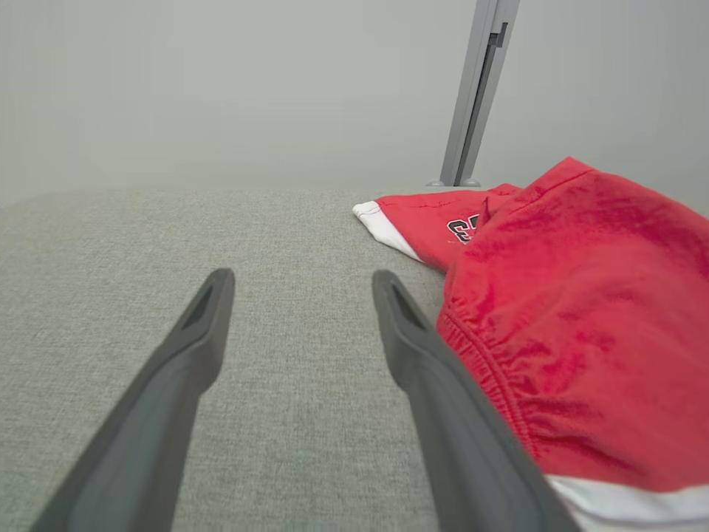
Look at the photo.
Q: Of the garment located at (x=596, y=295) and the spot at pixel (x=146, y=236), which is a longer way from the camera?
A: The spot at pixel (x=146, y=236).
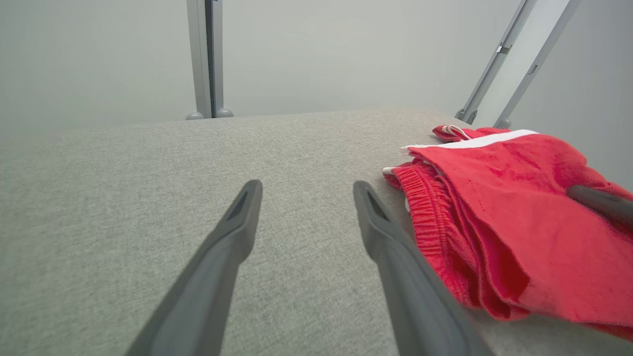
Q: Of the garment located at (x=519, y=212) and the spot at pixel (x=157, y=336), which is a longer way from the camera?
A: The garment located at (x=519, y=212).
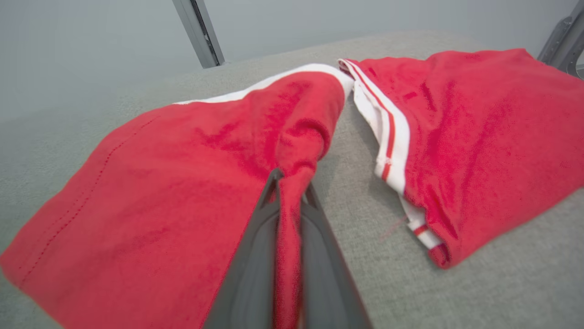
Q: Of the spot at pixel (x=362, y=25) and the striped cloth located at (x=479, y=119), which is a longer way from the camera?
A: The spot at pixel (x=362, y=25).
